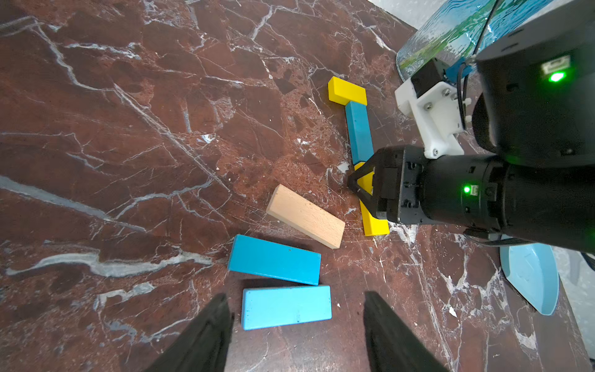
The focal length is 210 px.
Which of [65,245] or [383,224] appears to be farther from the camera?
[383,224]

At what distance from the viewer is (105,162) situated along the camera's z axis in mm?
177

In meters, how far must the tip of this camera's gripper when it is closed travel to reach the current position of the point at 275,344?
0.132

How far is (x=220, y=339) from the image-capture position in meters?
0.084

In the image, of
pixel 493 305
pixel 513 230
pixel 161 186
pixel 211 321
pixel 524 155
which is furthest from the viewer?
pixel 493 305

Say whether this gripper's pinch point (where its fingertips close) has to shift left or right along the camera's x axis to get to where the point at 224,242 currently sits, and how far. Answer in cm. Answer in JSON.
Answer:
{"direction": "left", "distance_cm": 6.8}

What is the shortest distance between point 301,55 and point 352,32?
14.5cm

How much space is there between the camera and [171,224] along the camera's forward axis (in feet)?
0.605

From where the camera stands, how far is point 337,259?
0.242 metres

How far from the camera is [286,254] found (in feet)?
0.670

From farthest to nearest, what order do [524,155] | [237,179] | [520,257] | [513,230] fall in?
[520,257] → [237,179] → [513,230] → [524,155]

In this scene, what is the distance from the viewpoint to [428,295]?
286 mm

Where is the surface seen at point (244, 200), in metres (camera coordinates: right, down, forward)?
(-0.054, 0.015, 0.217)

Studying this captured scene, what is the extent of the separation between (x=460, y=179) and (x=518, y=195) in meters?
0.034

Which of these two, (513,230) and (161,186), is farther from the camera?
(161,186)

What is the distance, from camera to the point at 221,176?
0.214 m

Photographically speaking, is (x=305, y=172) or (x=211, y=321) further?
(x=305, y=172)

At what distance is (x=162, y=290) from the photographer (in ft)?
0.555

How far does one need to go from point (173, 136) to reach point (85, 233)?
0.101 metres

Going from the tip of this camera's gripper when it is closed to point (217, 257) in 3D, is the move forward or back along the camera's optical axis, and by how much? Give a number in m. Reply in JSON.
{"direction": "forward", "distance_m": 0.097}

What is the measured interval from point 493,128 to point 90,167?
292mm

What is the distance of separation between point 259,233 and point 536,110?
207 mm

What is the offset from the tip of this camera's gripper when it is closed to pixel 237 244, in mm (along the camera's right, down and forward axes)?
(-53, 0, 93)

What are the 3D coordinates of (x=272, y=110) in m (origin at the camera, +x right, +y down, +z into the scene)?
(-0.029, -0.088, 0.262)

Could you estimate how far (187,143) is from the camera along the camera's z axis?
0.685ft

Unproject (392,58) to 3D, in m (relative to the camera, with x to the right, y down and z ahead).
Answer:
(0.195, -0.240, 0.418)

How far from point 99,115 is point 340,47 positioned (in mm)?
345
